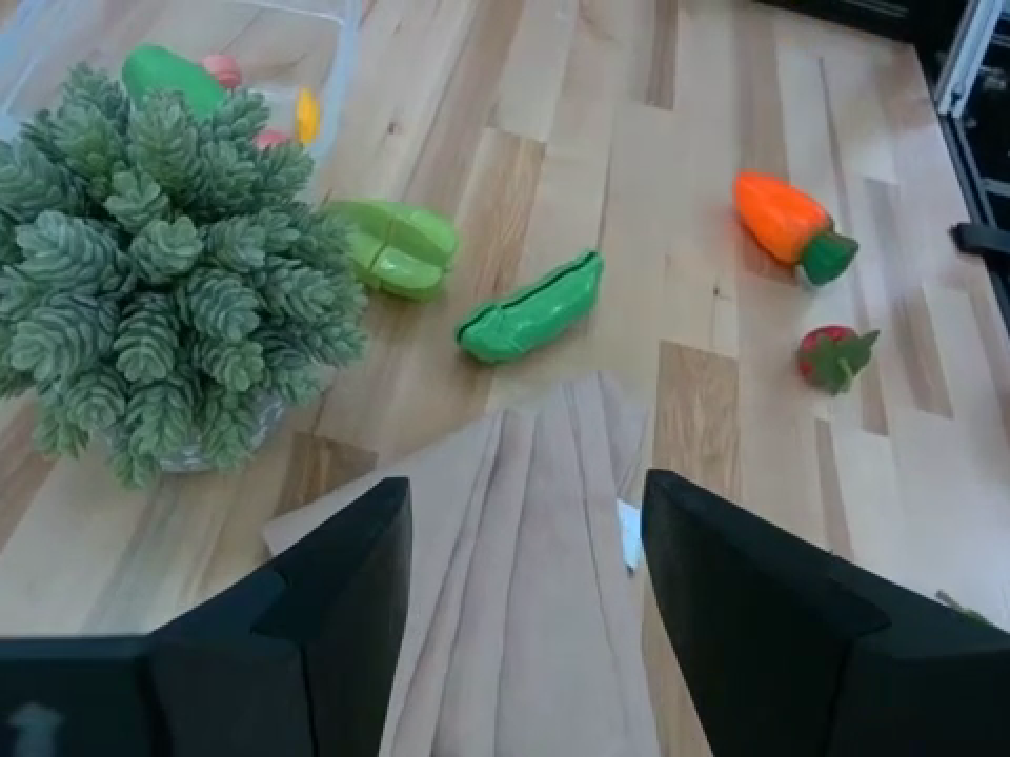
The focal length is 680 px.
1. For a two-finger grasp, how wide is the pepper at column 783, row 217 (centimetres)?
About 3.9 cm across.
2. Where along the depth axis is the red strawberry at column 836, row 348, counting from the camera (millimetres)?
That's 367 mm.
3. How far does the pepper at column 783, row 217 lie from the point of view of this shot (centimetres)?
About 41.5 cm.
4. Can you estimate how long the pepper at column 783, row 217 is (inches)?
I'd put the pepper at column 783, row 217 at 3.6 in.
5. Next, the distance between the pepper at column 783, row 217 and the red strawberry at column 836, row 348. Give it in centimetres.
Best guess: 9.6 cm.
